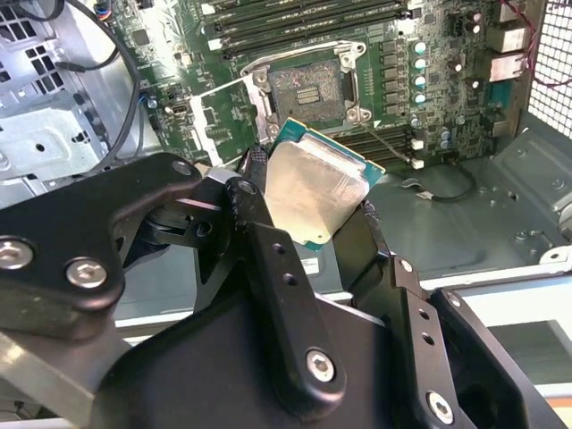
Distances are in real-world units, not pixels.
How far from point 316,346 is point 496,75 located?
0.280 meters

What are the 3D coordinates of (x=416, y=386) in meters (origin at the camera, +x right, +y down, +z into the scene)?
(0.026, 0.034, 0.069)

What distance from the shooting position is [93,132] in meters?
0.251

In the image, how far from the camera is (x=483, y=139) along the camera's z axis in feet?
1.060

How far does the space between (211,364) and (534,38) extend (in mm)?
301

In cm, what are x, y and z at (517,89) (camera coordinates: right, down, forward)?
(18.2, -9.6, 27.3)

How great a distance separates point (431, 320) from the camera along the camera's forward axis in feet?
0.301

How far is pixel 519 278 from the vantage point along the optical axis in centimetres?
21.7

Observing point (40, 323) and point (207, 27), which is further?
point (207, 27)

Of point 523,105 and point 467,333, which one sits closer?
point 467,333

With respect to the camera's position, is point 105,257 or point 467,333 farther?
point 467,333

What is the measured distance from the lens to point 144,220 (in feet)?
0.325

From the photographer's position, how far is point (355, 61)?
0.284 meters

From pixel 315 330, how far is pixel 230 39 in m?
0.263

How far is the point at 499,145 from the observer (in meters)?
0.319

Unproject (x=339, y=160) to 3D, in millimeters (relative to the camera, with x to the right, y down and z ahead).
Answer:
(21, -20, 137)

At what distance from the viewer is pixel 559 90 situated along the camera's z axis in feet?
0.753

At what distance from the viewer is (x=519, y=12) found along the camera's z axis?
0.236 metres

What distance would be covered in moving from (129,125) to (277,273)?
244mm

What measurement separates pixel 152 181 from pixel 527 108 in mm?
292

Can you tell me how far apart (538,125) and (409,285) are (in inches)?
9.03

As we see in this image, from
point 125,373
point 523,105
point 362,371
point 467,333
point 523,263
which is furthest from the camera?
point 523,105

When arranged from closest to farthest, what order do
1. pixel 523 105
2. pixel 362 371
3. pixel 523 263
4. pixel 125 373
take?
pixel 125 373, pixel 362 371, pixel 523 263, pixel 523 105
